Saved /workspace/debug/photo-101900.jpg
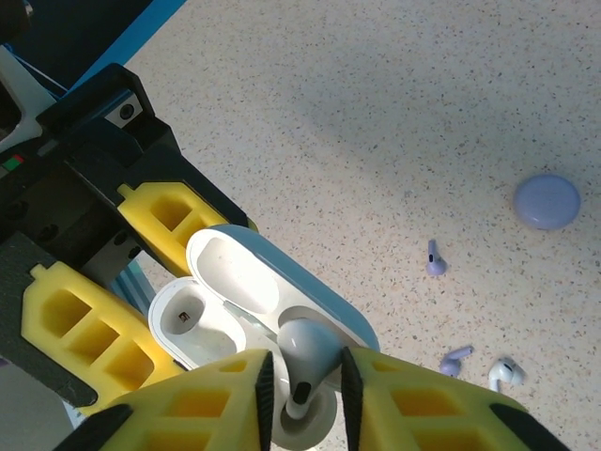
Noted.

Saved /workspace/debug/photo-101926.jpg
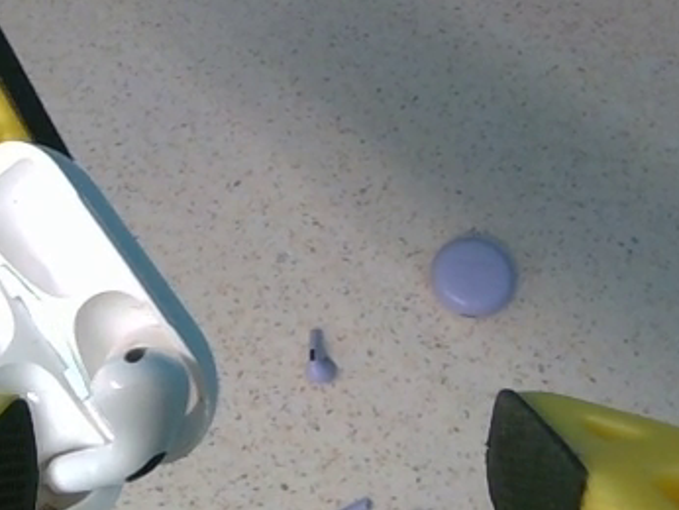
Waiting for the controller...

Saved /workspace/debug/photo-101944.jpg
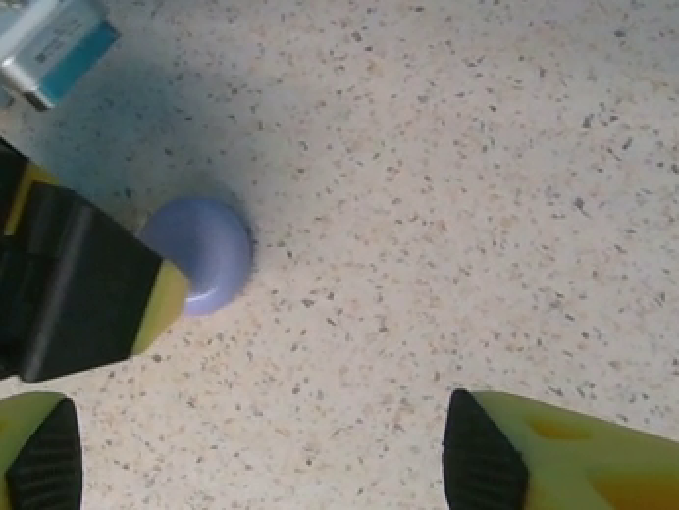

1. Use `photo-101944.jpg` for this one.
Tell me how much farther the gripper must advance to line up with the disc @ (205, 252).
7.5 inches
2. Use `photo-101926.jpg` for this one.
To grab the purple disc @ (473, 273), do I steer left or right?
right
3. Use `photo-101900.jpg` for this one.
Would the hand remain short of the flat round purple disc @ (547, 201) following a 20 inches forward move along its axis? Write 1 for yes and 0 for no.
0
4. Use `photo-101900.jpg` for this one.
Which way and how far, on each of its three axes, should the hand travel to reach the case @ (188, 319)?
left by 1.4 inches, then up by 0.1 inches, then forward by 0.6 inches
